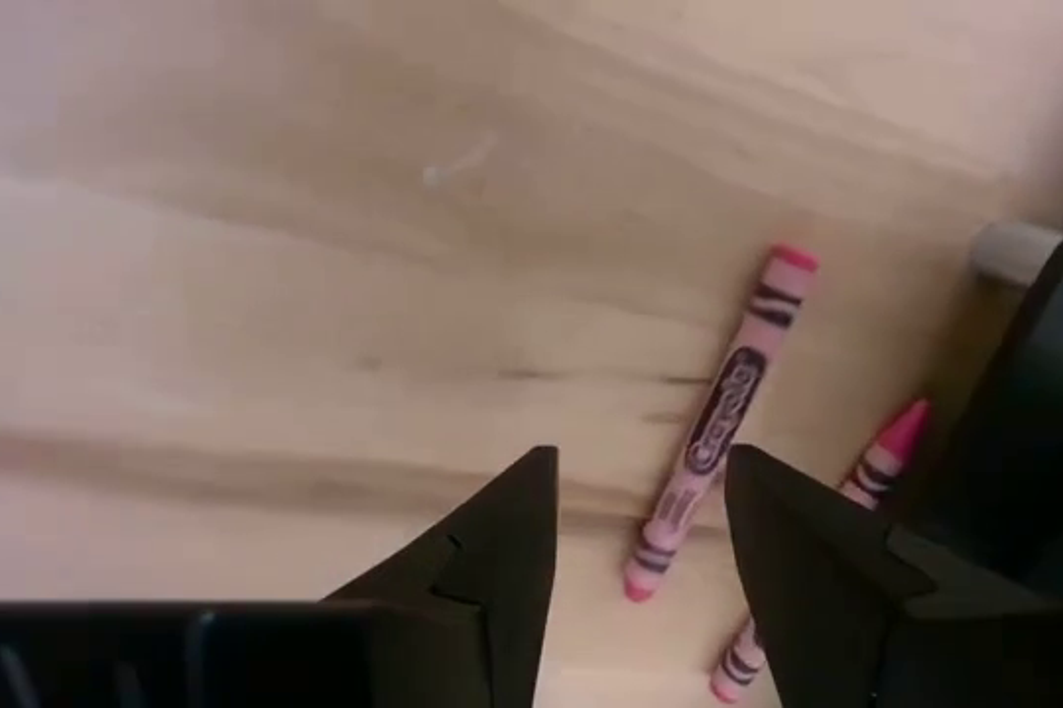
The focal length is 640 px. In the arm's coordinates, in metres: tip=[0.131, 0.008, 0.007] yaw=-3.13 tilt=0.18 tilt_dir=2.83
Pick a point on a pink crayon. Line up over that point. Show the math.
Pink crayon: at (721, 417)
Spot straight below the gripper: (623, 409)
Error right in the picture ≈ 0.020 m
Error up in the picture ≈ -0.002 m
Picture right, in the arm's axes = (cos(yaw), sin(yaw)) = (cos(-3.13), sin(-3.13)) = (-1.000, -0.012)
Picture up, in the arm's axes = (-sin(yaw), cos(yaw)) = (0.012, -1.000)
Move = error right × picture right + error up × picture up = 0.020 × (-1.000, -0.012) + (-0.002) × (0.012, -1.000) = (-0.020, 0.002) m
Goal = tip + move = (0.131, 0.008) + (-0.020, 0.002) = (0.111, 0.010) m
Length of the move = √((-0.020)² + 0.002²) = 0.02010 m
Lined up before moving (within 0.02 m)? 0.02010 ≥ 0.02, so no
